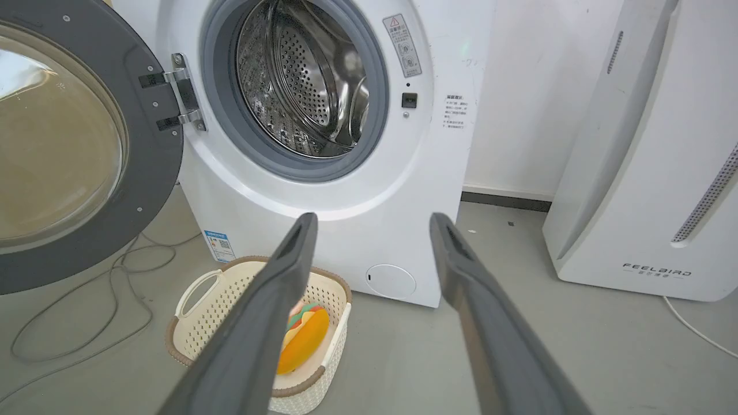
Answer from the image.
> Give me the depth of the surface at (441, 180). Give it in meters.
The depth is 0.461 meters.
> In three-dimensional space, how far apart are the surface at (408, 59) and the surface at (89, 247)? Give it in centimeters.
I'd say 60.1 centimeters.
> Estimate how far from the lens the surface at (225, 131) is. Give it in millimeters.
Estimated at 552 millimeters.
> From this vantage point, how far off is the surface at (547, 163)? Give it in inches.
34.9 inches from the camera.
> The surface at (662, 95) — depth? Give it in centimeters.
43.5 centimeters, roughly.
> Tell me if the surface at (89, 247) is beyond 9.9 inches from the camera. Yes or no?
Yes.
